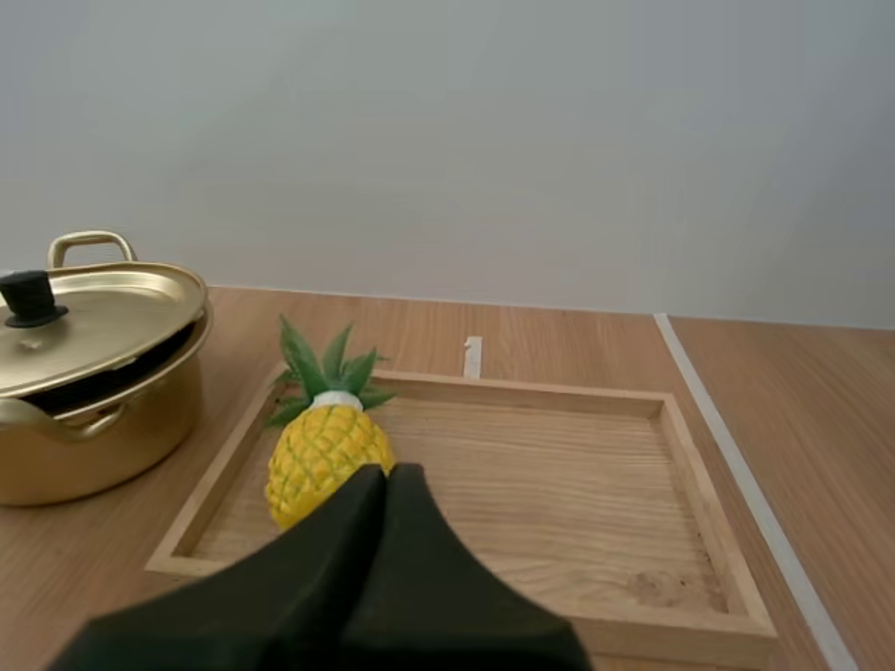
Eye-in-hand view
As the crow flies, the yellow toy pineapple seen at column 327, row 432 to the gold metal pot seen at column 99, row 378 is 114 millimetres.
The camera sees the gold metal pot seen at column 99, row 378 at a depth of 254 millimetres.
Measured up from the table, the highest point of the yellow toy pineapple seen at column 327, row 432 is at 69 millimetres.
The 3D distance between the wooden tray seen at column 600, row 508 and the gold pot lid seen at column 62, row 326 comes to 297 millimetres.
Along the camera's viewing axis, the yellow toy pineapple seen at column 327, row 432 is 243 millimetres out.
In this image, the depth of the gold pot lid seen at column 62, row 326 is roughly 279 millimetres.
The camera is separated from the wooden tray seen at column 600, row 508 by 284 millimetres.
